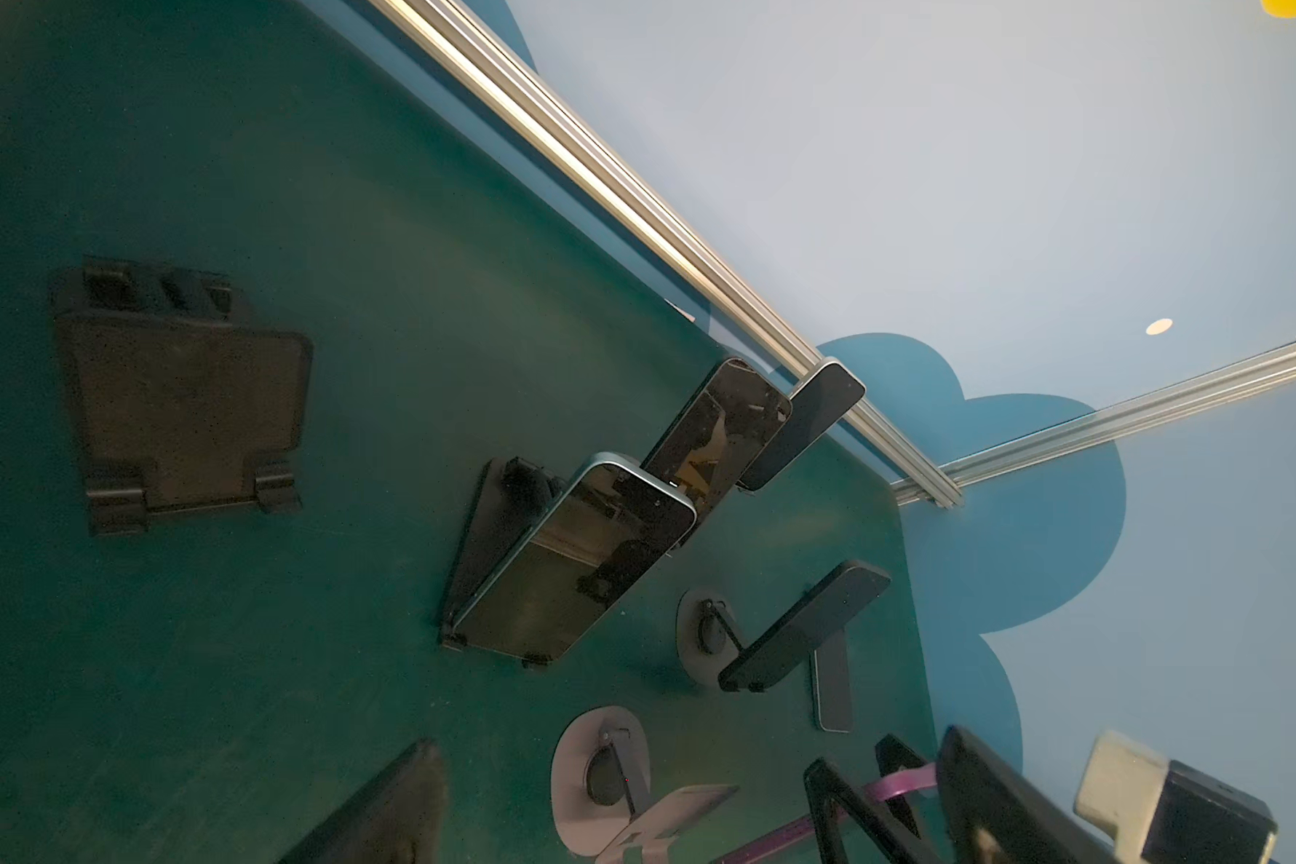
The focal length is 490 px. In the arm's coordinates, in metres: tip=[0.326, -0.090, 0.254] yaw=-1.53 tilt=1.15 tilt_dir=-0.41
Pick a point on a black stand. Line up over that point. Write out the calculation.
Black stand: at (517, 492)
Going straight down, the gripper lands at: (341, 762)
Offset right in the picture ~ 0.061 m
Offset up in the picture ~ 0.156 m
Picture right, in the arm's axes = (cos(yaw), sin(yaw)) = (cos(-1.53), sin(-1.53)) = (0.041, -0.999)
Picture up, in the arm's axes = (-sin(yaw), cos(yaw)) = (0.999, 0.041)
Move = offset right * picture right + offset up * picture up = 0.061 * (0.041, -0.999) + 0.156 * (0.999, 0.041) = (0.158, -0.055) m
Target = tip + move = (0.326, -0.090) + (0.158, -0.055) = (0.484, -0.145) m
Length of the move = sqrt(0.158**2 + (-0.055)**2) = 0.167 m
Lined up to begin with (within 0.02 m)? 0.167 >= 0.02, so no
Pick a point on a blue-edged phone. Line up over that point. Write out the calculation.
Blue-edged phone: at (618, 520)
Going straight down, the gripper lands at: (341, 762)
Offset right in the picture ~ 0.065 m
Offset up in the picture ~ 0.101 m
Picture right, in the arm's axes = (cos(yaw), sin(yaw)) = (cos(-1.53), sin(-1.53)) = (0.041, -0.999)
Picture up, in the arm's axes = (-sin(yaw), cos(yaw)) = (0.999, 0.041)
Move = offset right * picture right + offset up * picture up = 0.065 * (0.041, -0.999) + 0.101 * (0.999, 0.041) = (0.104, -0.061) m
Target = tip + move = (0.326, -0.090) + (0.104, -0.061) = (0.430, -0.151) m
Length of the move = sqrt(0.104**2 + (-0.061)**2) = 0.121 m
Lined up to begin with (within 0.02 m)? 0.121 >= 0.02, so no
